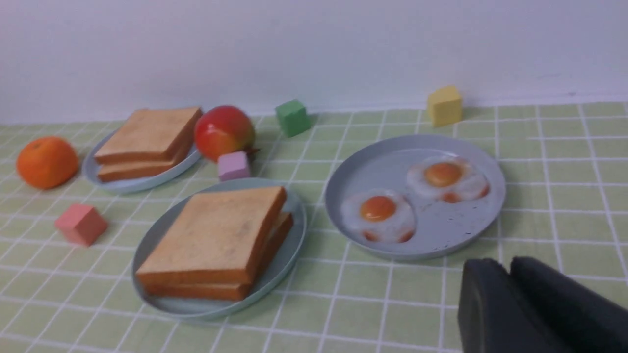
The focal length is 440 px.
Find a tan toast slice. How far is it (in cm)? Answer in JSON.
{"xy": [206, 253], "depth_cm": 41.5}
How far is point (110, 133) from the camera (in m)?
0.757
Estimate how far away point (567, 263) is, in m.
0.387
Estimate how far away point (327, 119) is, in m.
0.646
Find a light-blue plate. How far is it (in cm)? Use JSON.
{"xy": [186, 309], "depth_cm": 42.7}
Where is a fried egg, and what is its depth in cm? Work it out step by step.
Position in the image: (378, 214)
Edge pixels: (342, 215), (414, 215)
Size in the image = 414 - 342 = 72 px
Actual size ≈ 7.6 cm
Depth = focal length · actual size / size in the image = 440 · 7.6 / 72 = 46.4 cm
